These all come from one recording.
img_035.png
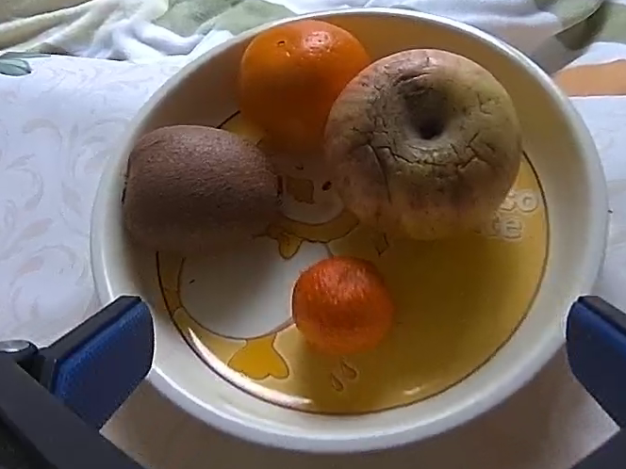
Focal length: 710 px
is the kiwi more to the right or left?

left

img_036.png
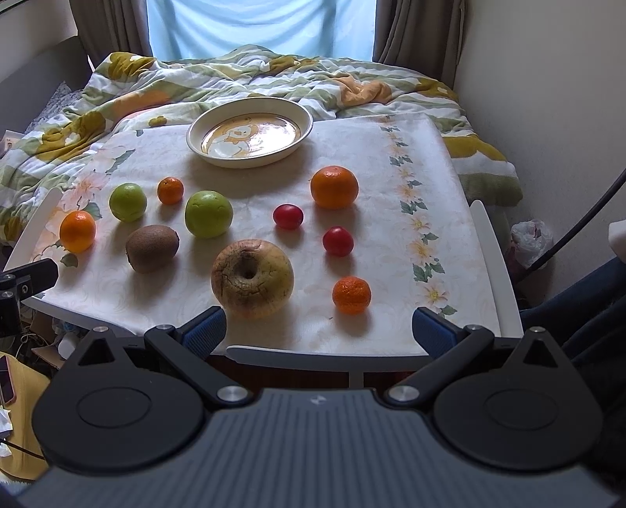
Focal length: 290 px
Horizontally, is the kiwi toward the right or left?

left

